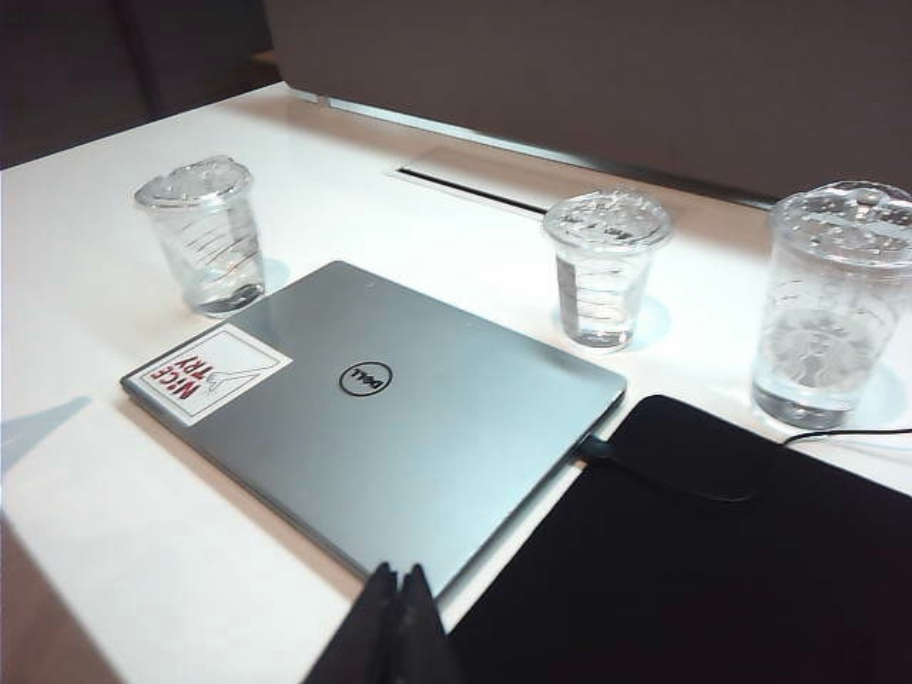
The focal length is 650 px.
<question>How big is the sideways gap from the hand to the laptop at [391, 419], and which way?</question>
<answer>Probably 4.8 cm to the left.</answer>
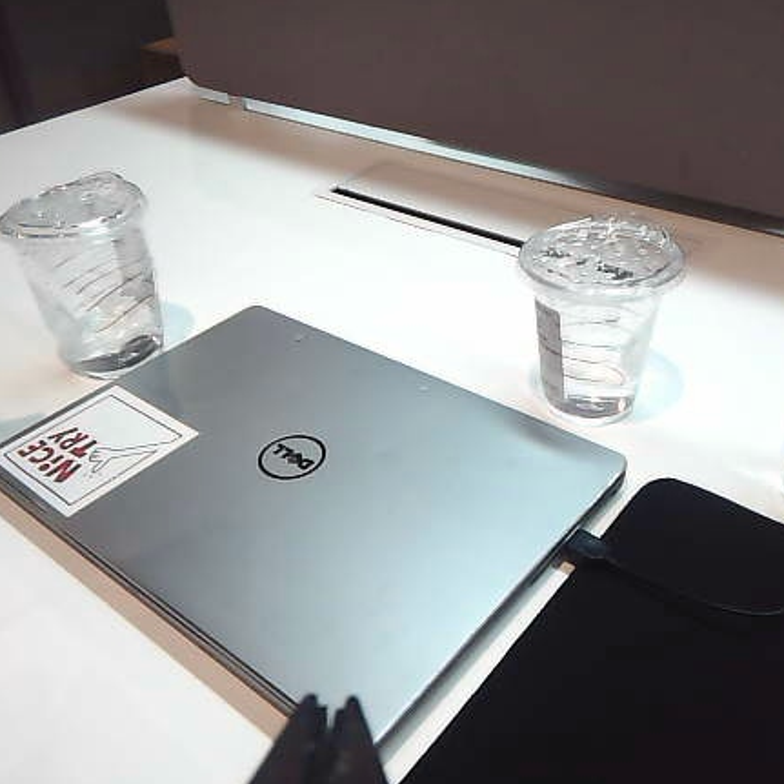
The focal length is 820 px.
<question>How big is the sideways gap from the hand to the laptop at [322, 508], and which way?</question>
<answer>Probably 4.6 cm to the left.</answer>
